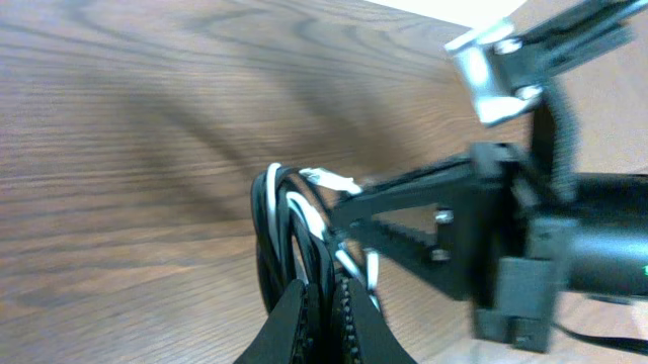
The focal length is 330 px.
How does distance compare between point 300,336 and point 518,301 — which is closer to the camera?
point 300,336

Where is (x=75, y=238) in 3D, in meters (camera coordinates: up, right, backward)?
(-0.039, -0.177, -0.229)

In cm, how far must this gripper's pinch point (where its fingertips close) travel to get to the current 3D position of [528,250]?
8.3

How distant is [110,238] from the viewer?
0.241 meters

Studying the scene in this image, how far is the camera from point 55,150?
242mm

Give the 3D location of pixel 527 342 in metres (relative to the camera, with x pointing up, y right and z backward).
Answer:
(-0.064, 0.080, -0.129)

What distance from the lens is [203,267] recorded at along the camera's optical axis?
0.267m

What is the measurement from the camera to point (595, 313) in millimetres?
565

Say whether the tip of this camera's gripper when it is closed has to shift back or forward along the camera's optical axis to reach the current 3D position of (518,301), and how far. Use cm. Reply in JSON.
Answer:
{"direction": "forward", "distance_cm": 3.1}

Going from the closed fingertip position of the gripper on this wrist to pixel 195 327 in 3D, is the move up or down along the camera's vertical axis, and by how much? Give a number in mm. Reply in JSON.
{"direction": "down", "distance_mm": 76}

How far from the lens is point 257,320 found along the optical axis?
274mm

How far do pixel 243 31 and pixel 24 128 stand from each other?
9.13 inches

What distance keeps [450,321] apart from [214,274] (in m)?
0.278

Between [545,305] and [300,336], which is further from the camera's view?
[545,305]

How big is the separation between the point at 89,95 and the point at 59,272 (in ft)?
0.465

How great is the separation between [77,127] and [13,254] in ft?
0.328

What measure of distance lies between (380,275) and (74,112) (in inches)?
12.51

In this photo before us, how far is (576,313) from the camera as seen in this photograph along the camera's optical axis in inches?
21.04

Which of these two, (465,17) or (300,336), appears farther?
(465,17)

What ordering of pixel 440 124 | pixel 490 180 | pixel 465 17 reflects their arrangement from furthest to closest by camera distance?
1. pixel 465 17
2. pixel 440 124
3. pixel 490 180

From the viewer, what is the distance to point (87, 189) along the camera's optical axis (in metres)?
0.244

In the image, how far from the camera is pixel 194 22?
13.70 inches

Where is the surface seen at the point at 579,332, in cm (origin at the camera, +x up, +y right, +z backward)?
(-23.8, 40.1, -51.6)

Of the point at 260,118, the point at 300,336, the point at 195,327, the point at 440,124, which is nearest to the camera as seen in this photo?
the point at 300,336

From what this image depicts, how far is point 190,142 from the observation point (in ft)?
0.982

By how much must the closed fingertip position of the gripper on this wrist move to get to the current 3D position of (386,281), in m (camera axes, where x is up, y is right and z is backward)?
(-0.074, 0.066, -0.263)

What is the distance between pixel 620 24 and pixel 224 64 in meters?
0.321
